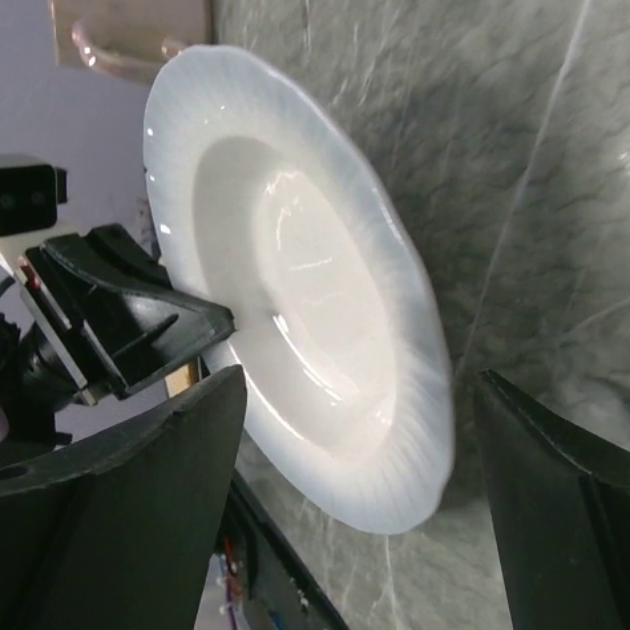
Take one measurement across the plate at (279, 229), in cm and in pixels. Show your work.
True size ≈ 17.9 cm
Opposite edges: (184, 52), (419, 523)
Size in pixels = √((419 - 184)² + (523 - 52)²) = 526 px
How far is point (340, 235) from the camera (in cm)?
20.4
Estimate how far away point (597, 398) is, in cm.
14.9
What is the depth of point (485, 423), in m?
0.130
